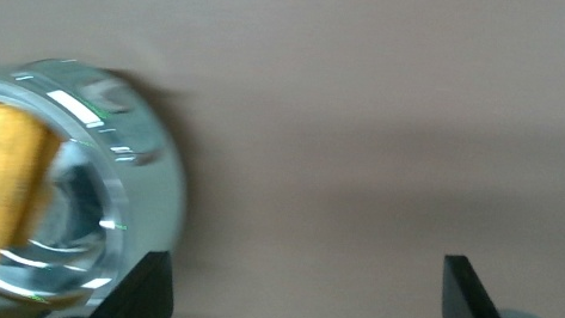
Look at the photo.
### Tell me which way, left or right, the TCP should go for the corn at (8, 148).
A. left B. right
A. left

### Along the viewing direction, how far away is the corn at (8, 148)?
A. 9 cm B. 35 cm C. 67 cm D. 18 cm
B. 35 cm

